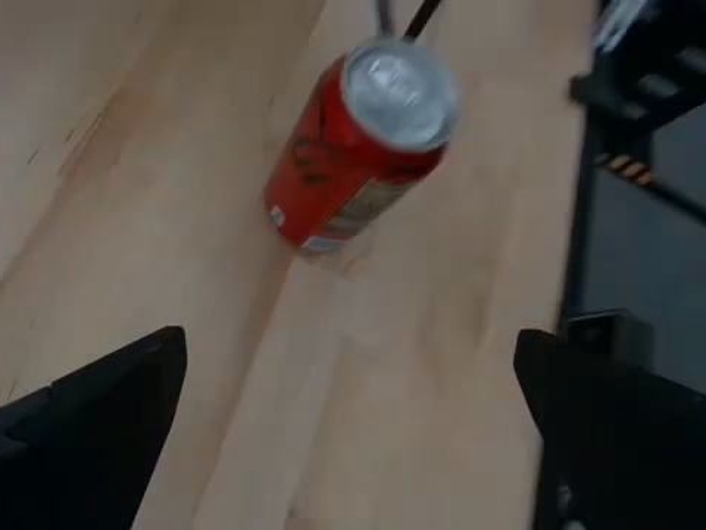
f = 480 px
From the camera, how far is the point at [487, 143], in cm? Digits only.
38.3

How far is the point at [462, 39] from me, looking through this camera, in cm? Digits only.
41.0

farther from camera: the point at [581, 306] or the point at [690, 172]?
point at [690, 172]

